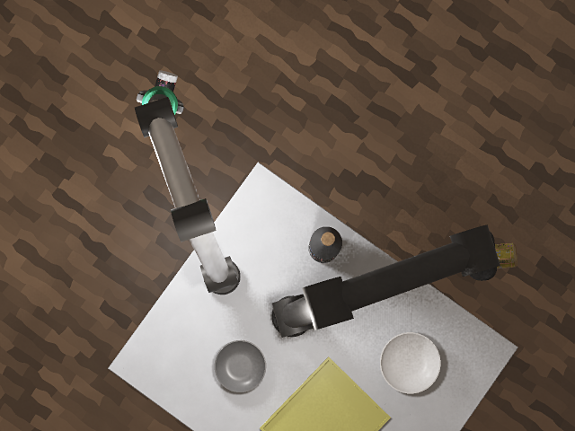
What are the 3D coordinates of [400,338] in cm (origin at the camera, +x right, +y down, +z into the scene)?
(27.9, 30.6, 279.1)

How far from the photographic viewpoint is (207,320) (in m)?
2.814

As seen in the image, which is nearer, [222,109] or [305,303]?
[305,303]

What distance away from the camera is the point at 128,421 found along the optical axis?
3.626 meters

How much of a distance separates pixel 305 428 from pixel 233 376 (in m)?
0.221

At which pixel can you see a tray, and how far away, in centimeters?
(328, 405), 279.1 centimeters

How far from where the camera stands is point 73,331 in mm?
3654

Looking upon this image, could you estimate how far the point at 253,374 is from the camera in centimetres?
279.6

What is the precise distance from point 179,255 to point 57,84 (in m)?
0.697

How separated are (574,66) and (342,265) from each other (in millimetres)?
1373

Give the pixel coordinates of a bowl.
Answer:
[240,365]

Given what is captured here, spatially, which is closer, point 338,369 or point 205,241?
point 205,241

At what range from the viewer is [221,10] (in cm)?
376.0

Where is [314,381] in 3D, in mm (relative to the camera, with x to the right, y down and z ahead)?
(66, 411, 2797)

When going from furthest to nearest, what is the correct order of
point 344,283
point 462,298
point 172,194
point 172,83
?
point 462,298, point 172,83, point 172,194, point 344,283

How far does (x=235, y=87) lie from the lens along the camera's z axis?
147.01 inches

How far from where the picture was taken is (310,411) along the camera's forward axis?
2.790 m

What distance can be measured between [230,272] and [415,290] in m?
0.485

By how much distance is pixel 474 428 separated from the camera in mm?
3627
